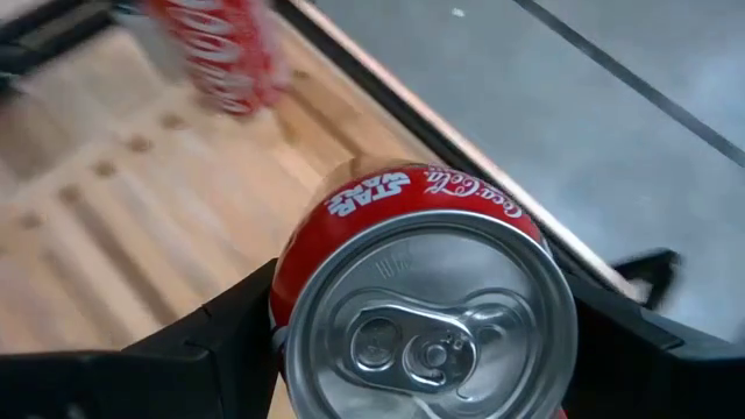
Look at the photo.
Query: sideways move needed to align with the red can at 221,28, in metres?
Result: left: 0.093 metres
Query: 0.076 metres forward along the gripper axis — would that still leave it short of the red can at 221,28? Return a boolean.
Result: true
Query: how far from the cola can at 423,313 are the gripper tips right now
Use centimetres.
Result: 4.0 centimetres
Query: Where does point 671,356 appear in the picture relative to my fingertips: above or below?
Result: below
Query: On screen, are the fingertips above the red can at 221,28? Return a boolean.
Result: false
